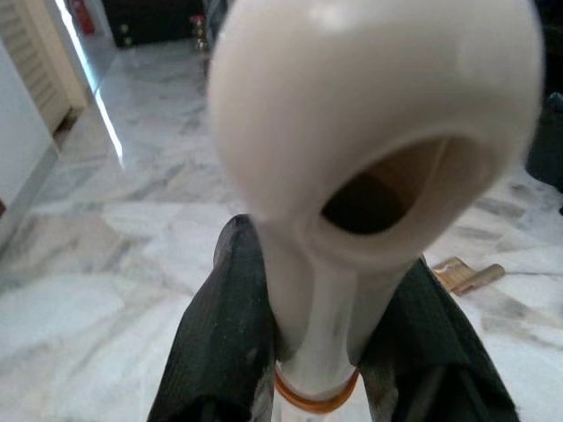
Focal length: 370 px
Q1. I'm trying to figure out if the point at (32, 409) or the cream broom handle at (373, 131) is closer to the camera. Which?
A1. The cream broom handle at (373, 131)

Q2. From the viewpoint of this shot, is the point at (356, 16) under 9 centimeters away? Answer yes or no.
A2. Yes

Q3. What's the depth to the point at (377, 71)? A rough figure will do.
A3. 5 centimeters

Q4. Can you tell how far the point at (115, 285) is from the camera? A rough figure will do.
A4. 112 centimeters

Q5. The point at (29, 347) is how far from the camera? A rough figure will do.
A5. 97 centimeters

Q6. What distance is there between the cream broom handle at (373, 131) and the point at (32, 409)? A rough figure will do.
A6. 110 centimeters

